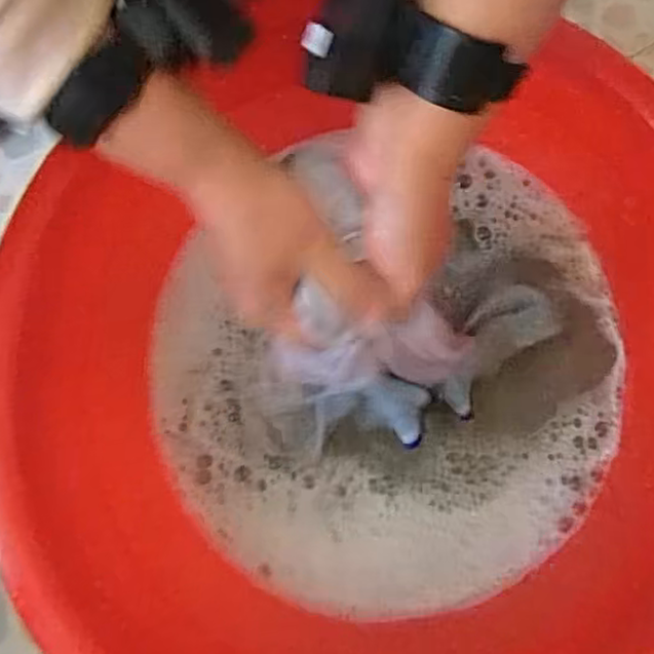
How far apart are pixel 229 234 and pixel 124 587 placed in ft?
0.753

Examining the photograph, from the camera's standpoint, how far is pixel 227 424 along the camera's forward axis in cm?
52.4

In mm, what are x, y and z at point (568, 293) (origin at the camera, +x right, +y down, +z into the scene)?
(183, -30, 501)

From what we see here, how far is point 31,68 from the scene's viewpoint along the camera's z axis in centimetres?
28.6

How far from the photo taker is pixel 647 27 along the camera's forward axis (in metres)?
0.566

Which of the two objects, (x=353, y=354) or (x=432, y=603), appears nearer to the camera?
(x=353, y=354)

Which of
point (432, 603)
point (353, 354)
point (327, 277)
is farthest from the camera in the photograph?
point (432, 603)

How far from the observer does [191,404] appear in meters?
0.527

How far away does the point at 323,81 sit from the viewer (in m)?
0.290

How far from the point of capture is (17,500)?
1.383 ft

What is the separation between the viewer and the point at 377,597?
485 millimetres

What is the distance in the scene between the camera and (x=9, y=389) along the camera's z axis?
0.434 meters

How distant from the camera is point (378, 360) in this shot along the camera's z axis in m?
0.403

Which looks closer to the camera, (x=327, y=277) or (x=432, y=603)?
(x=327, y=277)

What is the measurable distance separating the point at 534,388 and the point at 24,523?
1.078 ft

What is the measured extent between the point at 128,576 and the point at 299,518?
0.111 meters

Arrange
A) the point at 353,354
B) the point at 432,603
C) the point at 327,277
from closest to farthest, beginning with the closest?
the point at 327,277
the point at 353,354
the point at 432,603

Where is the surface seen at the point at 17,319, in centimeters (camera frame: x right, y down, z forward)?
(-18.3, -1.1, 44.0)

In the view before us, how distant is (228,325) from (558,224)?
261 mm

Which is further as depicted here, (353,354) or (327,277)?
(353,354)

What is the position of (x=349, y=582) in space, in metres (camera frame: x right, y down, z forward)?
(0.019, 0.159, 0.489)

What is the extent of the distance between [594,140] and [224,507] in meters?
0.362
